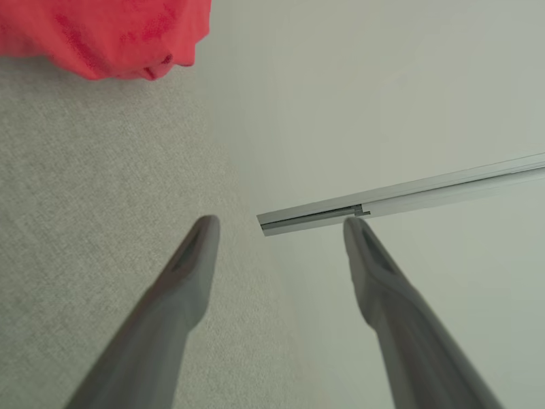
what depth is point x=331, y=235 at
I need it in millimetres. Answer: 791 millimetres from the camera.
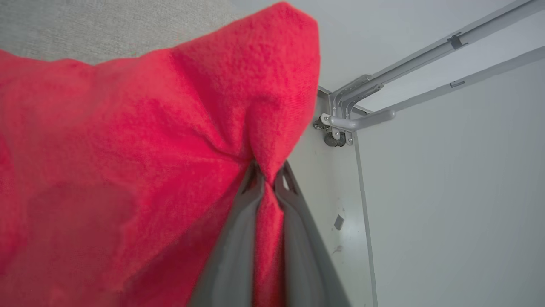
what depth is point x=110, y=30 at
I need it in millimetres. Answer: 169 millimetres from the camera.
